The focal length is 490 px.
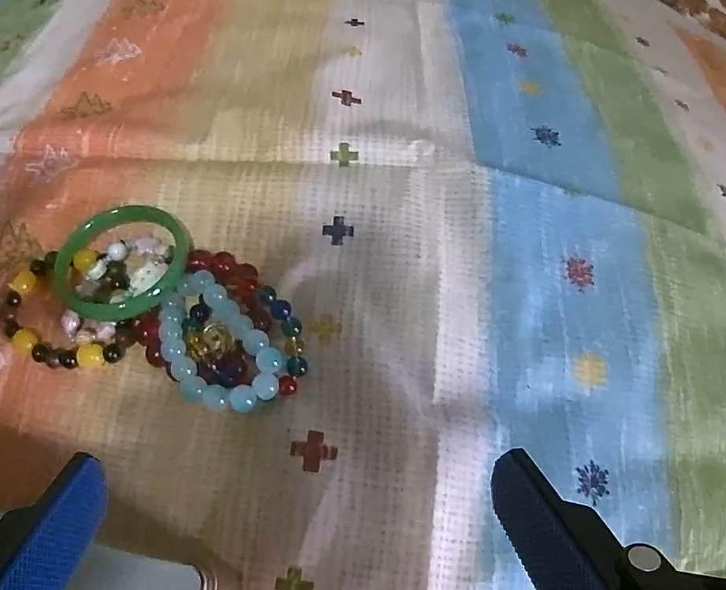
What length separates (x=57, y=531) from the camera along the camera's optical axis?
0.074 m

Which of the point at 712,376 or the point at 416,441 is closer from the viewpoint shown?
the point at 416,441

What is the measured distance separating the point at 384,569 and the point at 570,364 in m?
0.138

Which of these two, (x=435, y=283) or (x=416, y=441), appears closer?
(x=416, y=441)

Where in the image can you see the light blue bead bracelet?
(222, 341)

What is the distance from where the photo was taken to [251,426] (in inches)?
8.06

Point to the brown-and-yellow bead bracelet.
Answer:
(48,325)

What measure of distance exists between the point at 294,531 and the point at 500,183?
0.724 ft

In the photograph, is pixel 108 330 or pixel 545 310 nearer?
pixel 108 330

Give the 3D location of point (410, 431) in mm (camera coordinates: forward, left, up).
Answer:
(208, -22, -59)

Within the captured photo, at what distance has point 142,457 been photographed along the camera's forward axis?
192mm

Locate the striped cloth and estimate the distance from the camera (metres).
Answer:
[468, 207], 0.269 metres

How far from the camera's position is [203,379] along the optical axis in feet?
0.665

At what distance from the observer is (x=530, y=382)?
0.229m

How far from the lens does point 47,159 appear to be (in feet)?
0.866

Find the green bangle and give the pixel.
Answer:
(123, 262)

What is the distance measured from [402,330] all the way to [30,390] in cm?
18.8

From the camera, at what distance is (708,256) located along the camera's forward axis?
290mm

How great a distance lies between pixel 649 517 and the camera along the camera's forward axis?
0.660 ft

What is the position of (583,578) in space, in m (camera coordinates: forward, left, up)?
(0.068, -0.040, -0.048)

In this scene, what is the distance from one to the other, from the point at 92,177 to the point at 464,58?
288mm
